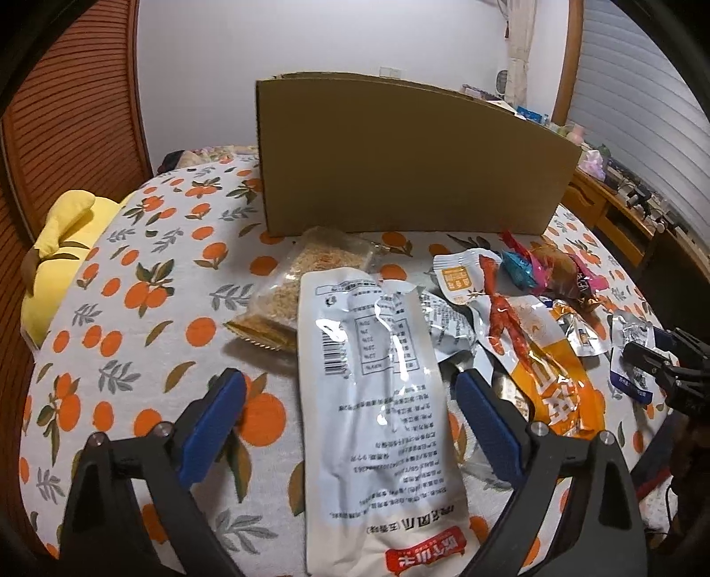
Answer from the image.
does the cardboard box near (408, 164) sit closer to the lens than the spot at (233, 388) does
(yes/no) no
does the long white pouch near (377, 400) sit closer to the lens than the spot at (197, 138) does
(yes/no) yes
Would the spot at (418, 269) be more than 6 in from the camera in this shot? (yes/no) yes
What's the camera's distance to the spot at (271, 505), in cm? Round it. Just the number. 9
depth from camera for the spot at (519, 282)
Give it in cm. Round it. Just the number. 17
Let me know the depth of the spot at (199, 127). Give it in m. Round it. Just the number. 1.50
